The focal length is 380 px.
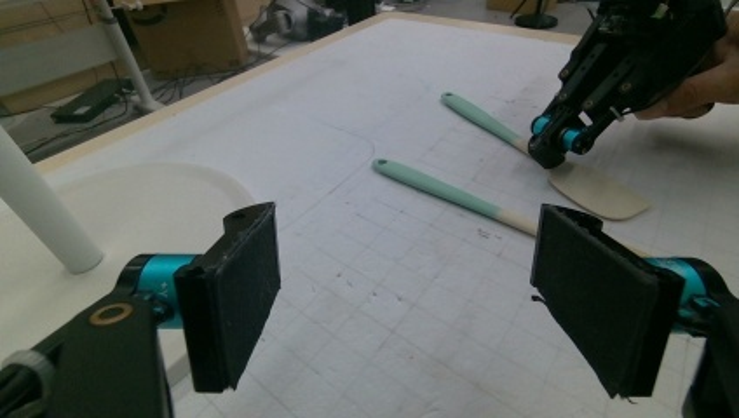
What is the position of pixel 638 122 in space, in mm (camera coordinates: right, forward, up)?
(239, 334, 76)

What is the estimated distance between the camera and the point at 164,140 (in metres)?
0.36

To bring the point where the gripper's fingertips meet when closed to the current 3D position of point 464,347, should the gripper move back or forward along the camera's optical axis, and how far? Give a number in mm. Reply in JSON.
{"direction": "forward", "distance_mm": 72}

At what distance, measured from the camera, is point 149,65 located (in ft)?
6.93

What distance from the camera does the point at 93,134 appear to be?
170.5 centimetres

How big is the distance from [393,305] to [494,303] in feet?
0.18

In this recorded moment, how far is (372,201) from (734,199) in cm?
24.5

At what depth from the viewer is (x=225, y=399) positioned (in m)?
0.17

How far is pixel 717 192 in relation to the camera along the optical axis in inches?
10.22

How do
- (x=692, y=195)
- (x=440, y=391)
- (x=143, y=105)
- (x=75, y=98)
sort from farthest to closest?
(x=75, y=98)
(x=143, y=105)
(x=692, y=195)
(x=440, y=391)

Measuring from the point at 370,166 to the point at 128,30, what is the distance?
232.6 centimetres

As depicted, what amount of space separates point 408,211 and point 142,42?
2.33 m

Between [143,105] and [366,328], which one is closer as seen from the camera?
[366,328]

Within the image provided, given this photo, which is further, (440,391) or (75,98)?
(75,98)

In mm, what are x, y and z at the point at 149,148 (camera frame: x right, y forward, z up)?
(-204, 348, 55)

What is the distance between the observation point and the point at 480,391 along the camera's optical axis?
17.0 cm

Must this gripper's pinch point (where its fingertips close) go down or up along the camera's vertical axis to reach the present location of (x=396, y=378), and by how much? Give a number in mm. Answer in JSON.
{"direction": "down", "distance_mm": 72}

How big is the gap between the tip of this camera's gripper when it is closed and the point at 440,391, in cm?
9.7

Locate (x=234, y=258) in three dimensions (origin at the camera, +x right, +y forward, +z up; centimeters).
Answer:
(-2.7, 7.5, -1.0)

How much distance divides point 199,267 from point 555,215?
82mm

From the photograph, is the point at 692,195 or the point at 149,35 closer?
the point at 692,195

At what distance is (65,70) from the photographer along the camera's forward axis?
5.008ft

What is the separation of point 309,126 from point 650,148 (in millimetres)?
292

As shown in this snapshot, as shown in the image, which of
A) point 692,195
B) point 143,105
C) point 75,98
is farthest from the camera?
point 75,98

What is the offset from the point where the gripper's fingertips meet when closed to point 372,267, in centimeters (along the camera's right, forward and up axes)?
(-0.8, 11.3, -2.8)

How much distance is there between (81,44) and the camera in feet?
4.95

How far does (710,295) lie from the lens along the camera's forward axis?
0.07m
